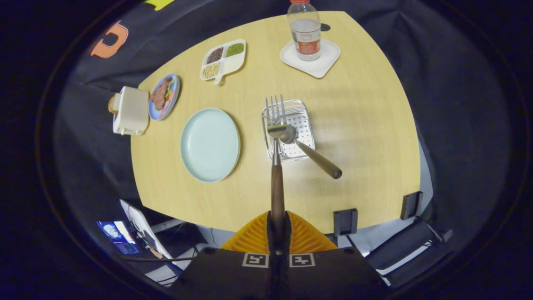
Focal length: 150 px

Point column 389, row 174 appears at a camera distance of 25 centimetres.
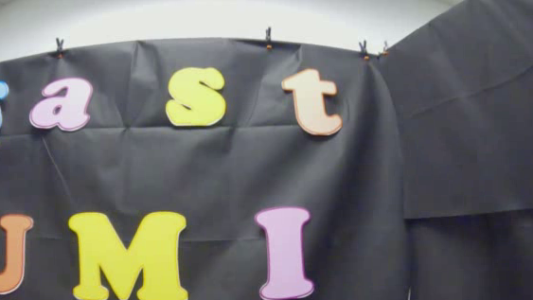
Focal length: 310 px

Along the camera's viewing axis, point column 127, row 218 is 73 centimetres out.
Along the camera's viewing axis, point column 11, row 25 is 93 centimetres out.
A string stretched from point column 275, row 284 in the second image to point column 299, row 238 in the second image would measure 16 centimetres.
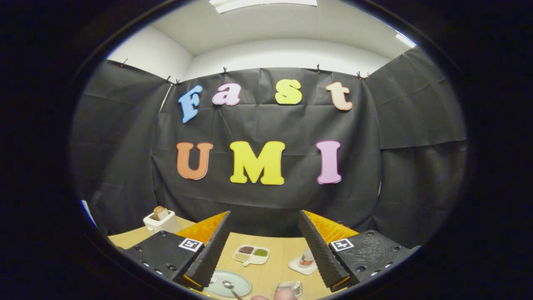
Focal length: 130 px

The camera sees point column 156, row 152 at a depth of 82 centimetres.
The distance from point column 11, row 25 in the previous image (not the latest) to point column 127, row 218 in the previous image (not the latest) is 124 centimetres.
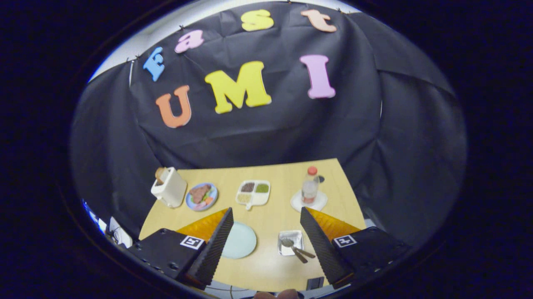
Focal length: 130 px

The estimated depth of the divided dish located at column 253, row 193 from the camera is 62 centimetres.
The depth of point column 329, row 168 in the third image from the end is 88 centimetres.
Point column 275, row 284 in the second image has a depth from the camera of 74 centimetres.
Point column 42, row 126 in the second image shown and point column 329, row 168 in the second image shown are 89 centimetres apart.
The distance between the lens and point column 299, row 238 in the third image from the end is 80 centimetres.
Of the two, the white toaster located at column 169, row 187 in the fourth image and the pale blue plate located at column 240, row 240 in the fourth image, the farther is the white toaster.
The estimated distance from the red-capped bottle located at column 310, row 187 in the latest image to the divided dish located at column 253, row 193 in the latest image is 31 centimetres.
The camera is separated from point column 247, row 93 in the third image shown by 84 centimetres.
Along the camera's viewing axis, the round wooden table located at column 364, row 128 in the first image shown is 27 centimetres out.
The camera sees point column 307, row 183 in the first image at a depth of 31 centimetres.
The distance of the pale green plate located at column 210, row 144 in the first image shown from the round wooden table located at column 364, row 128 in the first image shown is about 38 centimetres.
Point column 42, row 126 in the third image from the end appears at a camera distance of 76 centimetres.
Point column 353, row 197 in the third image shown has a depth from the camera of 70 centimetres.
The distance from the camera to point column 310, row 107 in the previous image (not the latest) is 80 centimetres.
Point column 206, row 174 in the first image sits 39 centimetres from the camera.
